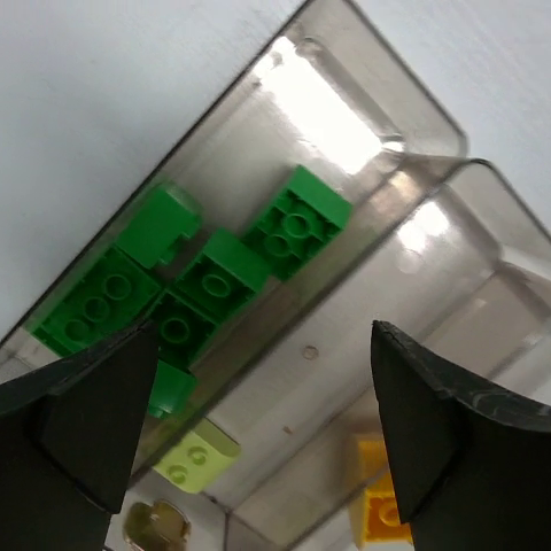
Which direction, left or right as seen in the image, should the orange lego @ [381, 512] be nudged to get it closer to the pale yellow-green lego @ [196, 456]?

left

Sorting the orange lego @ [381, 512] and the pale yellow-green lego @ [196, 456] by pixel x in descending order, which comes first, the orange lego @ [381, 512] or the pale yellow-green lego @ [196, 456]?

the orange lego

